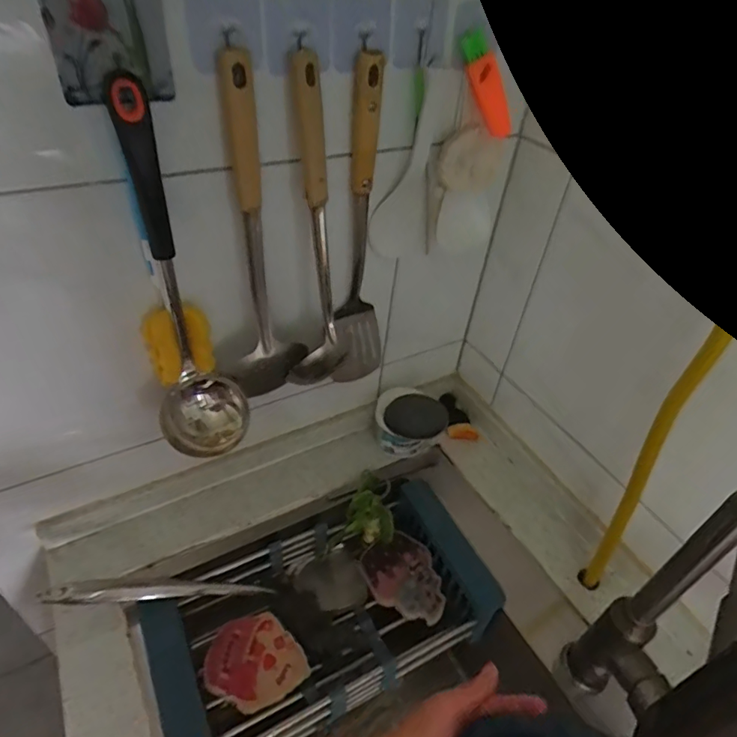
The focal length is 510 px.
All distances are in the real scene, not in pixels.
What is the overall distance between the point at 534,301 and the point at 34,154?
0.540m

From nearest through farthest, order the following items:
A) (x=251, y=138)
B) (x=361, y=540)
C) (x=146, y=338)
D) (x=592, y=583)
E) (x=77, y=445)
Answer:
(x=251, y=138) → (x=146, y=338) → (x=77, y=445) → (x=592, y=583) → (x=361, y=540)

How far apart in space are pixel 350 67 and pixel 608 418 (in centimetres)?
48.9

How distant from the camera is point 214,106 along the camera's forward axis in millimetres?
404

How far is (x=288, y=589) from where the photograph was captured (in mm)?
645

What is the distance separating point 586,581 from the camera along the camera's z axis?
0.618m

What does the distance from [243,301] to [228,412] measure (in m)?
0.119

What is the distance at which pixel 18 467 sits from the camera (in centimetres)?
52.1

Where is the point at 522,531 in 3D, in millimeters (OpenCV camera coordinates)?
(206, 219, 681)

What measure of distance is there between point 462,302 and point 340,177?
10.85 inches

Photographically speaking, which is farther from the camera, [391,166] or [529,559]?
[529,559]

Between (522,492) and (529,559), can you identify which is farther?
(522,492)

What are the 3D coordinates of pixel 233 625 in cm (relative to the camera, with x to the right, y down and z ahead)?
(-16.0, 30.5, 60.1)

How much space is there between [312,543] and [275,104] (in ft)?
1.686

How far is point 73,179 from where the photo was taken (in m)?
0.381

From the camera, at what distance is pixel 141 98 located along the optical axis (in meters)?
0.358

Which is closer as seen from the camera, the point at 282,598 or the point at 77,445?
the point at 77,445

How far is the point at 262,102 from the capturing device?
0.414m

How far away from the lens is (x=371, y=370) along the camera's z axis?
698 millimetres

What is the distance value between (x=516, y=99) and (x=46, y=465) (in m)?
0.639

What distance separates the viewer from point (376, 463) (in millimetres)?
724

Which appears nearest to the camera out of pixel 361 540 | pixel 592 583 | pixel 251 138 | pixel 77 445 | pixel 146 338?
pixel 251 138

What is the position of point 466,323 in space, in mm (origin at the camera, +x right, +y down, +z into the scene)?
(150, -68, 773)
